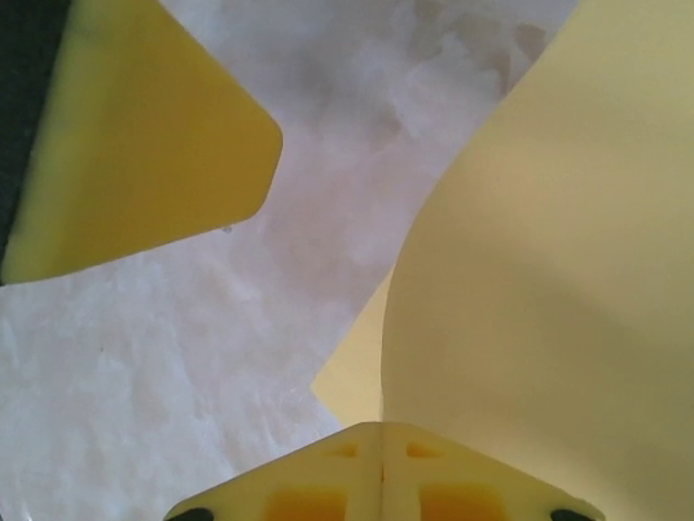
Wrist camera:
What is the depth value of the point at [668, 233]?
Depth: 12.2cm.

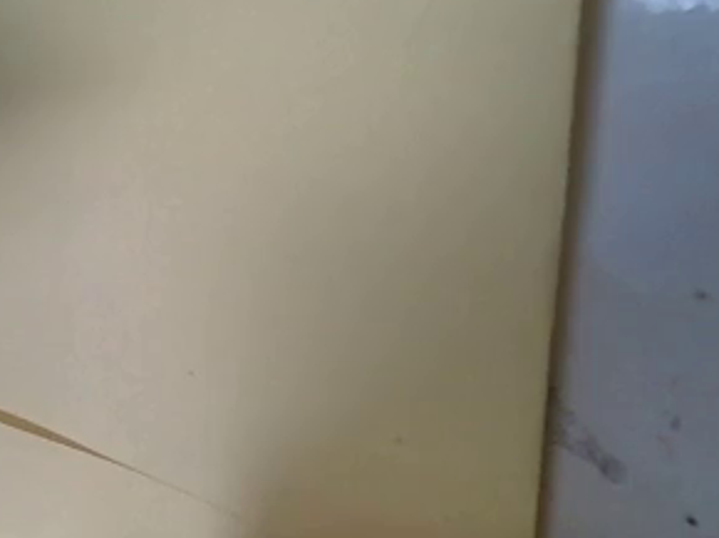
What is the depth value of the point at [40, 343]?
Depth: 11.0cm.

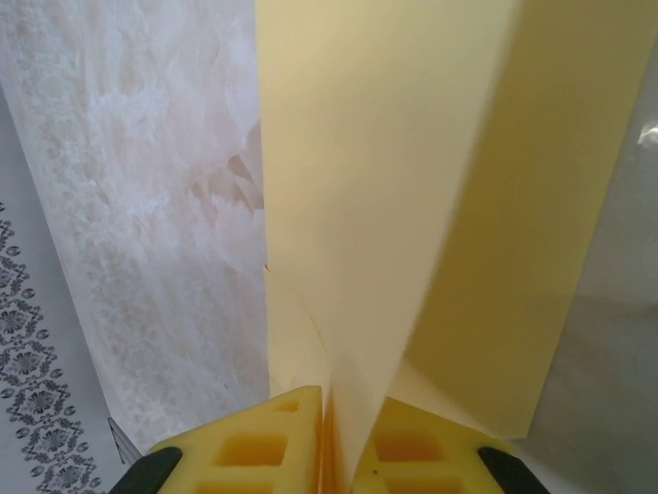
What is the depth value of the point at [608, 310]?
Depth: 6.8cm.

